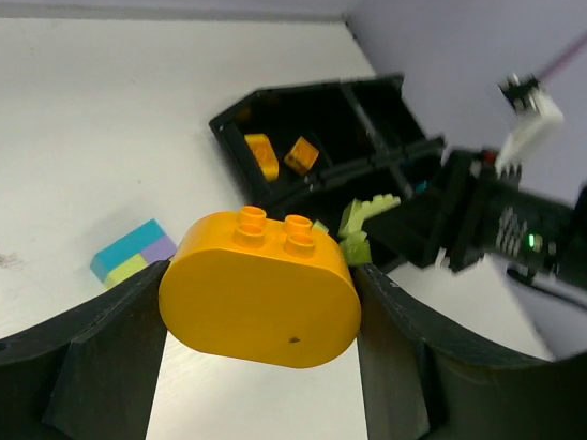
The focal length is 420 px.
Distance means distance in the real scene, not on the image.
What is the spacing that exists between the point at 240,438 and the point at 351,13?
74.5 centimetres

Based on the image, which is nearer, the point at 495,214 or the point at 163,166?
the point at 495,214

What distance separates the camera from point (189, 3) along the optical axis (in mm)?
579

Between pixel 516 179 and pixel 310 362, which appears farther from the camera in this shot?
pixel 516 179

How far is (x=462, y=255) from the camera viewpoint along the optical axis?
32.1cm

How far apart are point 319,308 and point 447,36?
2.266 ft

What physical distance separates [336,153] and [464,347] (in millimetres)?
504

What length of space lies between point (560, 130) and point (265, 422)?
56.5 cm

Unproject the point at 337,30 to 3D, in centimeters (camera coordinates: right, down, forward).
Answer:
(7.8, -33.3, 74.1)

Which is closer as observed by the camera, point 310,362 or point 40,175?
point 310,362

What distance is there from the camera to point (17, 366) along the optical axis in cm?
5.9

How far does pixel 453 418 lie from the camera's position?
0.06m

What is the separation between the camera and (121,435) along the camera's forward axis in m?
0.10

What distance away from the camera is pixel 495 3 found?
0.63 meters

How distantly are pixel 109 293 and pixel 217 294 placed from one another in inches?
1.19

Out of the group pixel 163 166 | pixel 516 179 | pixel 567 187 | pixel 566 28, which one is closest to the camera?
pixel 516 179

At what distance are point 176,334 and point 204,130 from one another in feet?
1.30

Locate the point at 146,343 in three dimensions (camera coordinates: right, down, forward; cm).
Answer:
(-4.1, 3.5, 11.5)

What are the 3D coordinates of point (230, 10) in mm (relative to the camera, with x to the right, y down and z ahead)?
(-95, -316, 626)

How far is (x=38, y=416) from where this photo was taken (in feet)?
0.21

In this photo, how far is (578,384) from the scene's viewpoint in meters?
0.04

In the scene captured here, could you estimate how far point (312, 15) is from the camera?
0.74 meters

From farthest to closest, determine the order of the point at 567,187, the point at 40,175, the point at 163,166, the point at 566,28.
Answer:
the point at 567,187
the point at 566,28
the point at 163,166
the point at 40,175
